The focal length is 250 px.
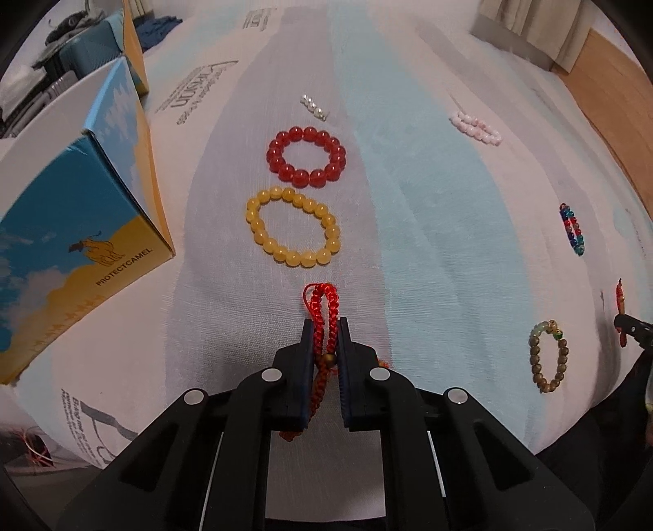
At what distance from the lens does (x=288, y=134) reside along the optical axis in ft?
0.703

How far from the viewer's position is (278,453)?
11.8 cm

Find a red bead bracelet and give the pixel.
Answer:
(306, 156)

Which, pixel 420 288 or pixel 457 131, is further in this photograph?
pixel 457 131

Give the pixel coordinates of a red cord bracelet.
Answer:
(325,304)

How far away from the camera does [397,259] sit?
6.78 inches

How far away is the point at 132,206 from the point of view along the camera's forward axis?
10.8cm

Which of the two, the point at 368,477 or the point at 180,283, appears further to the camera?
the point at 180,283

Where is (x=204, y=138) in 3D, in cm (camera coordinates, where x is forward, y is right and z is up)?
(21.7, -12.5, 13.6)

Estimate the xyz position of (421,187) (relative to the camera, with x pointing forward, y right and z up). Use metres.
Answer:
(0.202, 0.086, 0.072)

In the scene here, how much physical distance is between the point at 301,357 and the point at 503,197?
25.6 centimetres

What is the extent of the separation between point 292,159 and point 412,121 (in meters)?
0.160

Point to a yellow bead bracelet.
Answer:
[293, 226]

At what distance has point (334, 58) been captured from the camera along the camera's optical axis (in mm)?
345

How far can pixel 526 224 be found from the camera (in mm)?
198

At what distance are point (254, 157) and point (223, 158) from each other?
1.18 inches

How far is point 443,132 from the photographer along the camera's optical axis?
24.6 centimetres

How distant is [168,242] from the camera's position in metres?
0.153

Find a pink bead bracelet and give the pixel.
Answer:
(476, 128)

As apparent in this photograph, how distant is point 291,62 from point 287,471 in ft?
1.734

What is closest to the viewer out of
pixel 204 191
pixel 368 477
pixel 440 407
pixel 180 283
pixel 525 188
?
pixel 440 407
